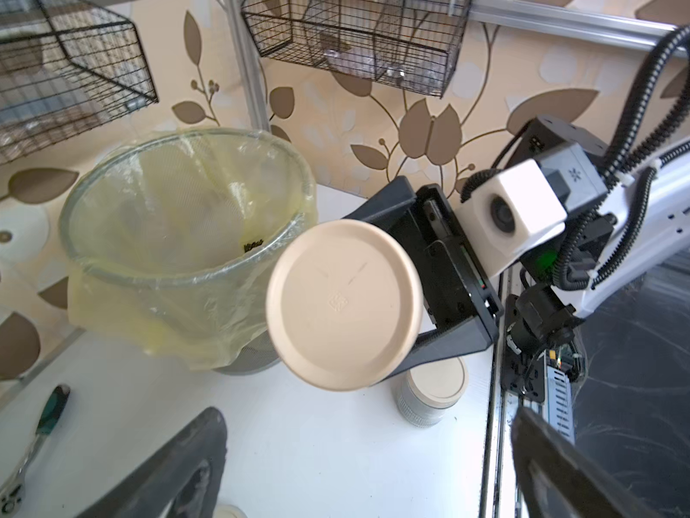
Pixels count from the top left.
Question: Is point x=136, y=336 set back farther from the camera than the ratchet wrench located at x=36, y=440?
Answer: No

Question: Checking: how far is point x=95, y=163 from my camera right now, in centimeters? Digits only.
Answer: 52.6

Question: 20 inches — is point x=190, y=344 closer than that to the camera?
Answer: Yes

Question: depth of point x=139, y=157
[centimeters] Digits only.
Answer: 41.1

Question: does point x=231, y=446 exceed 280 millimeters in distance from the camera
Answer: Yes

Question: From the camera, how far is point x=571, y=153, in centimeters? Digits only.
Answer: 12.8

